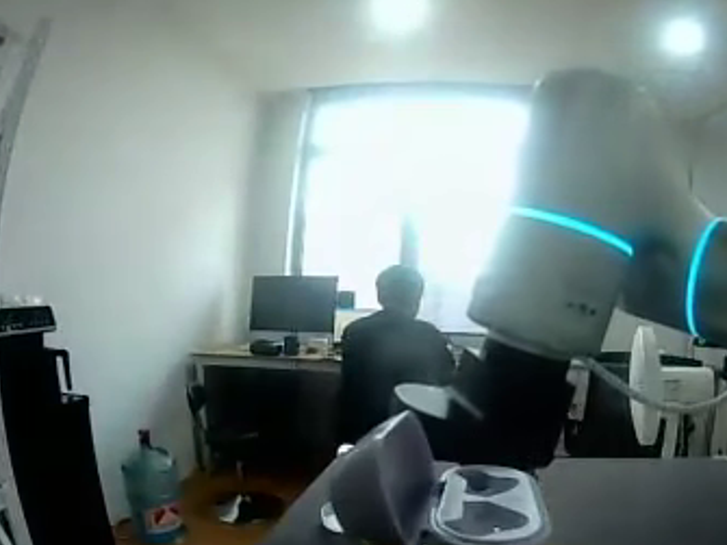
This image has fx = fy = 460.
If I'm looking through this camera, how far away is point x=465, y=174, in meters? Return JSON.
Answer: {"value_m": 2.849}
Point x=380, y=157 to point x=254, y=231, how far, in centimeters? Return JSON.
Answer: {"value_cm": 97.5}
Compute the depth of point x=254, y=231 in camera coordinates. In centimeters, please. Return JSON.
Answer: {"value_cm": 313.9}
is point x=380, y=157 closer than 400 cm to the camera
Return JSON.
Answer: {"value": true}
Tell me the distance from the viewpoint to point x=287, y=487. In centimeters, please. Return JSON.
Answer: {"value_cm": 225.9}
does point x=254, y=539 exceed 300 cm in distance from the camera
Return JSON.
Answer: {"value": false}
